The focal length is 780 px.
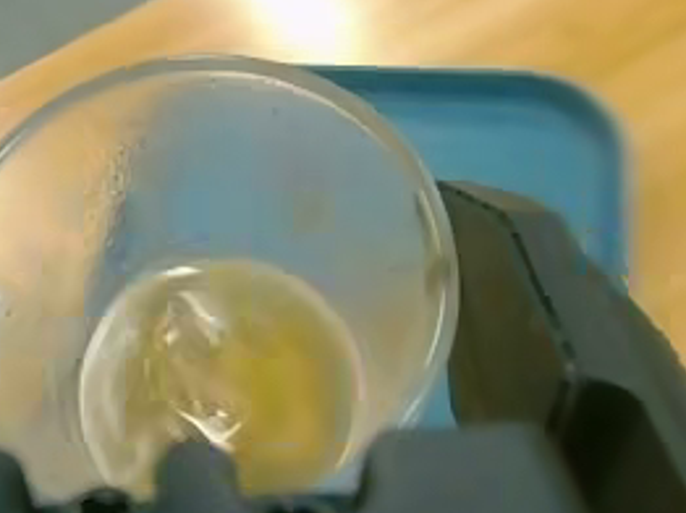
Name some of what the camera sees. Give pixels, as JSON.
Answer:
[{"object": "coffee", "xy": [234, 375]}]

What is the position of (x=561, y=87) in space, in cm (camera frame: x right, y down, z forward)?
(7.5, -5.9, 29.7)

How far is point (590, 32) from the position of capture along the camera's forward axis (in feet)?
1.062

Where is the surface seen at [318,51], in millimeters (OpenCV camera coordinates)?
(-11, -85, 329)

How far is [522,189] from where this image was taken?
0.948 ft

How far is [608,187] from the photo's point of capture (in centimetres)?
28.3

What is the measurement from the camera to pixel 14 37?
1.447 meters

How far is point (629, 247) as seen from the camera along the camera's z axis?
0.278 m

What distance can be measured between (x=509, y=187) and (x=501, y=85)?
4.0 cm

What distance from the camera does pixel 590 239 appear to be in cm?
27.6

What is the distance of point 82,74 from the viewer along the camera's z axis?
0.333 meters

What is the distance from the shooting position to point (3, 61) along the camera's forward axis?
1.419m
